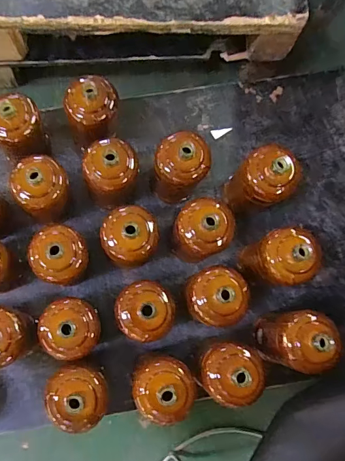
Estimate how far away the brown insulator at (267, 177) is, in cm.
71.5
